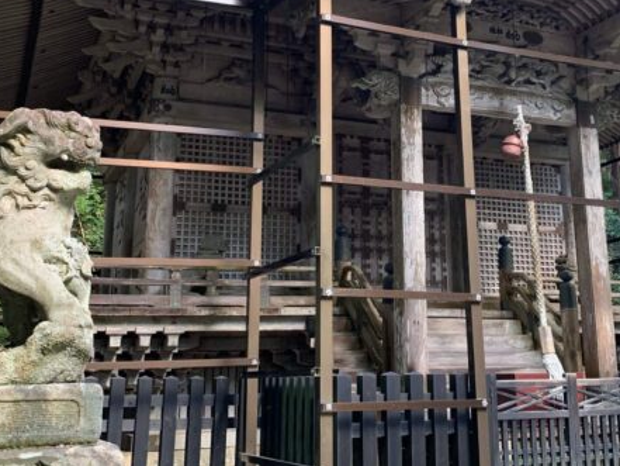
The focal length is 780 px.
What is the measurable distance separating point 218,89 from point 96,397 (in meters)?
6.11

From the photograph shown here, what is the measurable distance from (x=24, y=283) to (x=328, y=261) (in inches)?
105

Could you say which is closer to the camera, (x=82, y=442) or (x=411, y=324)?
(x=82, y=442)

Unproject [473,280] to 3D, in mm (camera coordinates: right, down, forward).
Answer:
(1336, 392, 6359)

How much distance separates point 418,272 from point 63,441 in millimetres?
4346

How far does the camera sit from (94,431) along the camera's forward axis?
3.76 m

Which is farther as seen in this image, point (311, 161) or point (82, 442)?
point (311, 161)

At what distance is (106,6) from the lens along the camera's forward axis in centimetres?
766

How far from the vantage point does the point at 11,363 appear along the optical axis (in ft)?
12.0

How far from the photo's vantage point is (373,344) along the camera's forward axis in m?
8.41

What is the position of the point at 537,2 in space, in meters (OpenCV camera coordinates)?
(2.62, -2.65, 8.62)

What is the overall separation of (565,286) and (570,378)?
2369 millimetres

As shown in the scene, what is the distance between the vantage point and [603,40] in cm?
853

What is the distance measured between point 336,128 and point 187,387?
4631mm

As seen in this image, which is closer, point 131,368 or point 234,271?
point 131,368

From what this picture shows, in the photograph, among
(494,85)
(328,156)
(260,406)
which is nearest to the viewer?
(328,156)

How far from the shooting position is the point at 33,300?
12.4 feet

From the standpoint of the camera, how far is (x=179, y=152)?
9.59 meters

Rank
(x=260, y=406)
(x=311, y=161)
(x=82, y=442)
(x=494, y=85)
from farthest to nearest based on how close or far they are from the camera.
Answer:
(x=311, y=161)
(x=494, y=85)
(x=260, y=406)
(x=82, y=442)

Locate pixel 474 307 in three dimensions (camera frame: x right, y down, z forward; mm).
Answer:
(1326, 599, 6269)

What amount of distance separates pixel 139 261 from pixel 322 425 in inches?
92.6

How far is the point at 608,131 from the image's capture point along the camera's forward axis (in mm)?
12209

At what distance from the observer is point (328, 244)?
19.9 ft
